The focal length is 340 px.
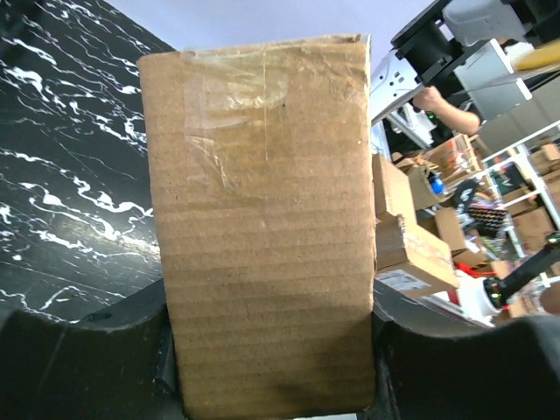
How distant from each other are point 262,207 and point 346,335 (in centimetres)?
3.8

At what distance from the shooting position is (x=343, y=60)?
77 millimetres

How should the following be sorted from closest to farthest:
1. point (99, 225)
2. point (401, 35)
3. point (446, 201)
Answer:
point (99, 225) → point (401, 35) → point (446, 201)

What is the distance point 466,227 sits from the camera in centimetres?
307.5

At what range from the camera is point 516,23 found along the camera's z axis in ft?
1.059

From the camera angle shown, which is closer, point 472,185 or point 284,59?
point 284,59

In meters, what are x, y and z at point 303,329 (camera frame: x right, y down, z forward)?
(0.005, 0.029, 0.084)

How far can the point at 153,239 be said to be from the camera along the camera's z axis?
18.82 inches

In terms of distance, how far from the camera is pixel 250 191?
81mm

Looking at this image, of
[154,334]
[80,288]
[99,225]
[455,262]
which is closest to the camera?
[154,334]

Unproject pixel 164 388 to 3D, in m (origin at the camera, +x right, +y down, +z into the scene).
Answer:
(-0.028, 0.042, 0.080)

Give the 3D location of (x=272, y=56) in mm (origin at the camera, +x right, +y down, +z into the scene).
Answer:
(-2, -36, 77)

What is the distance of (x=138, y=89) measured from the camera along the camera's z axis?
1.906 feet

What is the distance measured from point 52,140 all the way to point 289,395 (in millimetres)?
490

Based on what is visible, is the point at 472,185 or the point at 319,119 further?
the point at 472,185

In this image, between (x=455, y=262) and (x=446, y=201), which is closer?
(x=455, y=262)

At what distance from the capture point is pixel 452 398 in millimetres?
48

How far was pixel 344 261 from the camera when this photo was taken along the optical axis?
0.083m

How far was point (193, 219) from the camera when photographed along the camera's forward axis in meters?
0.081

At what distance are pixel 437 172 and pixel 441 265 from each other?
2968 mm

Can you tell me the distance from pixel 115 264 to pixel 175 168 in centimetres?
40.2

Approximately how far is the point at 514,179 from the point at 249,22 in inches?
156.02

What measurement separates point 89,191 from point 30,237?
9.3 cm
